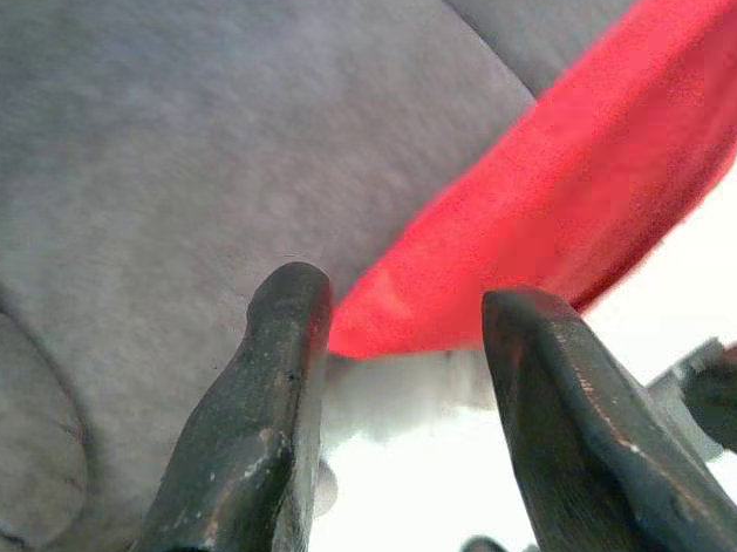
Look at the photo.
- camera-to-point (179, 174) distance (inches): 15.0
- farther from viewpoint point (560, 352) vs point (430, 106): point (430, 106)
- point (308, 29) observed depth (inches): 17.3
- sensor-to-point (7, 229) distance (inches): 14.8
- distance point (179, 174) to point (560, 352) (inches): 14.7
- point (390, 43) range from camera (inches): 17.0
